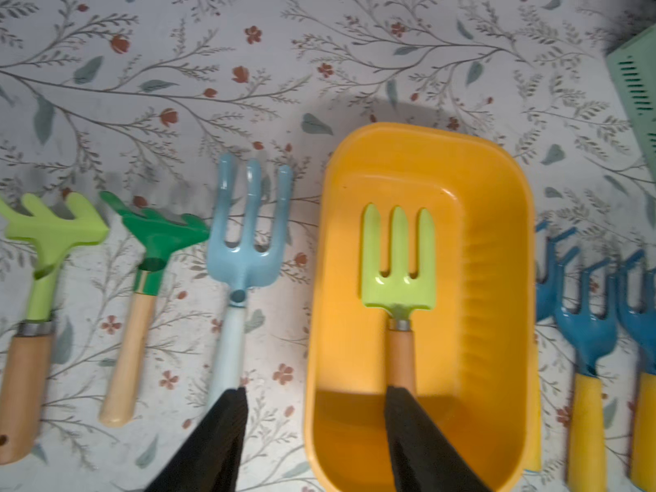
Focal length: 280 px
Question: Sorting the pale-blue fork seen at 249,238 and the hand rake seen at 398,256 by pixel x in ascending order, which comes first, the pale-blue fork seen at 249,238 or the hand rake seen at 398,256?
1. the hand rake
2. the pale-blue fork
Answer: 2

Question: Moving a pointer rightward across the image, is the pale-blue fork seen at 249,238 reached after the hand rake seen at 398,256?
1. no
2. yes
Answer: 1

